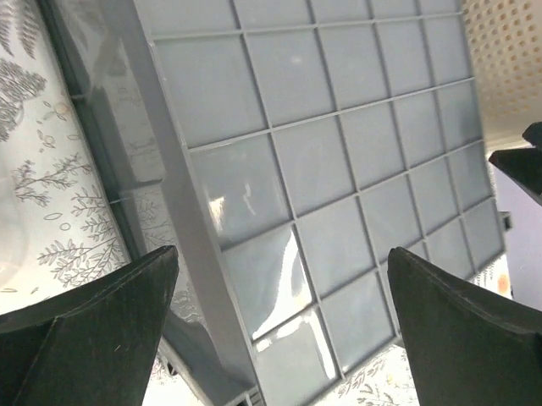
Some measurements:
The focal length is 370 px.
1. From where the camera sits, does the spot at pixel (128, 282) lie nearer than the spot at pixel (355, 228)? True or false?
true
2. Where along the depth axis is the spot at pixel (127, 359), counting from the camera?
10.4 cm
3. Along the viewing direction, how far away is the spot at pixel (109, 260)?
29.7 cm
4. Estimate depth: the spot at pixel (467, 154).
28.1 cm
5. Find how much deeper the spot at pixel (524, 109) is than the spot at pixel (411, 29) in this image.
11.8 cm
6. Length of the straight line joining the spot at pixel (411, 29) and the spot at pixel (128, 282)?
24.3 cm
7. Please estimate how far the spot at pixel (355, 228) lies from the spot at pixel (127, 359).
14.9 cm
